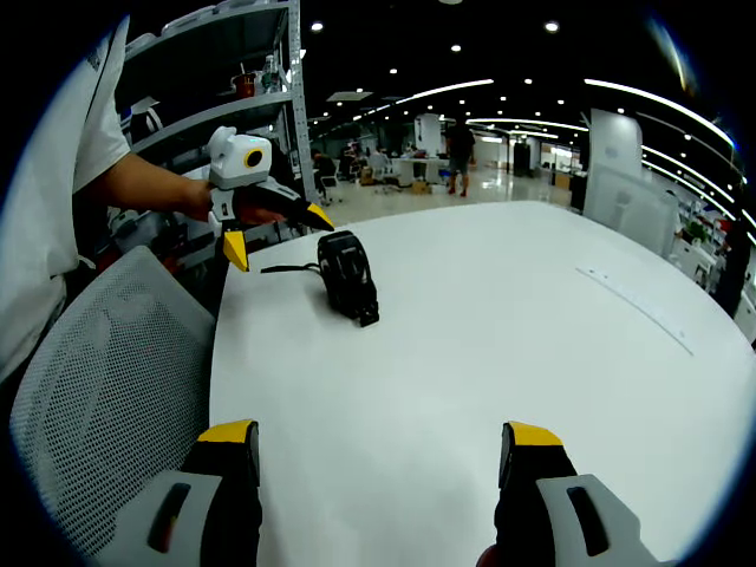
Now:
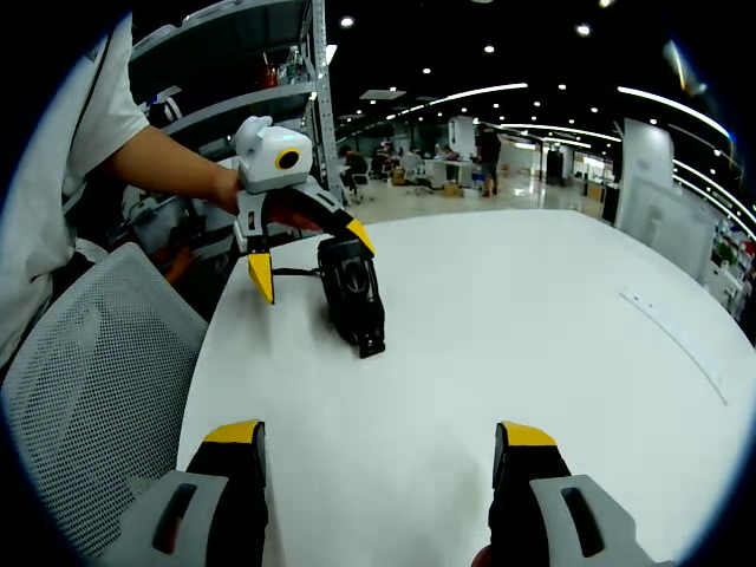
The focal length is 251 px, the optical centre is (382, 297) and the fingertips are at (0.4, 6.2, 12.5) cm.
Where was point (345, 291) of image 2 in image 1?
[346, 273]
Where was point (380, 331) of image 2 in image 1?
[374, 304]
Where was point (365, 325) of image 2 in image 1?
[363, 301]
